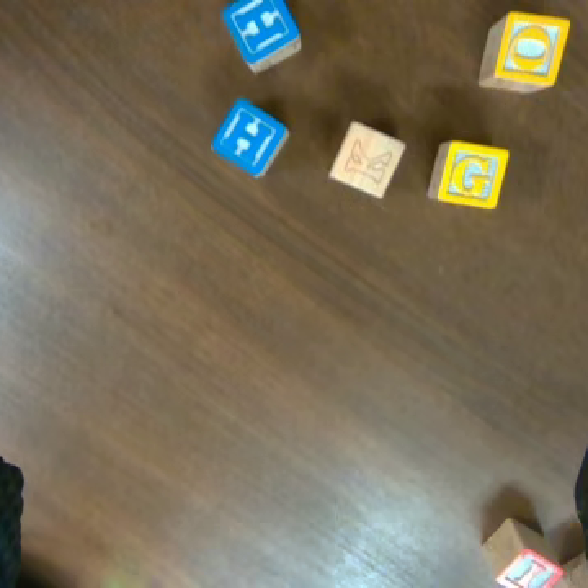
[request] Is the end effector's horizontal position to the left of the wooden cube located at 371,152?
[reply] Yes
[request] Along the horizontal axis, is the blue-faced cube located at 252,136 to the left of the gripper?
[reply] Yes
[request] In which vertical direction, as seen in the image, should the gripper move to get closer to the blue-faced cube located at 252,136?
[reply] Up
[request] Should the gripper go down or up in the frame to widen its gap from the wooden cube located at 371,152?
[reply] Down
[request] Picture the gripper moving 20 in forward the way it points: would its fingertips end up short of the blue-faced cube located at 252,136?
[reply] No
